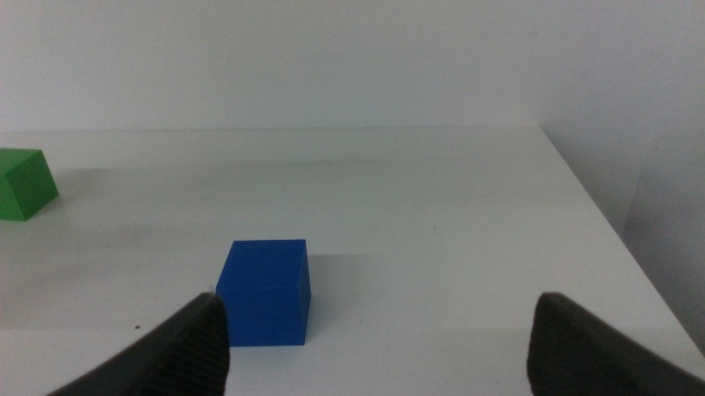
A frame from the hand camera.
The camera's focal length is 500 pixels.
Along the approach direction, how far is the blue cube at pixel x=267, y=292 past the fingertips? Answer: 15.2 centimetres forward.
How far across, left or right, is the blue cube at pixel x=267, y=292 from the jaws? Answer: Roughly 5.5 centimetres to the left for the blue cube at pixel x=267, y=292.
